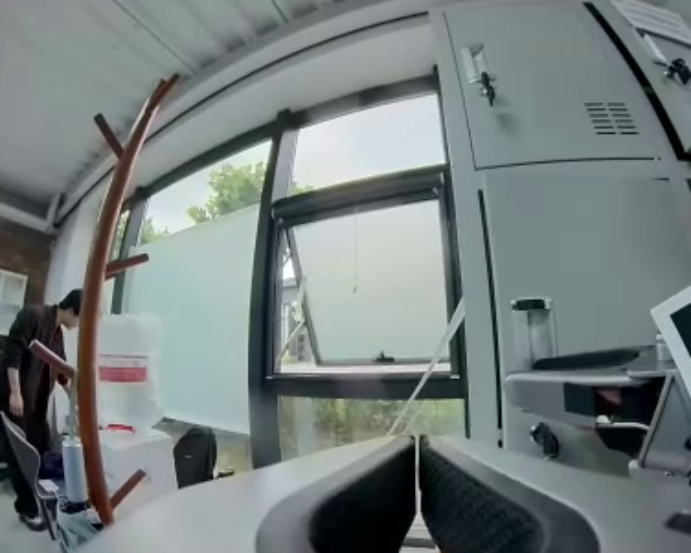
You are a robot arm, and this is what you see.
Looking through the camera, point (353, 65) is about 4.4 feet away.
Depth comparison of point (543, 56) and point (328, 476): the farther is point (543, 56).
The distance of point (353, 65) from point (372, 153) is about 1.7 feet.
The range from the camera to point (372, 153) is 4.7 feet.
In this image, the depth of point (201, 294) is roughly 5.6 feet.
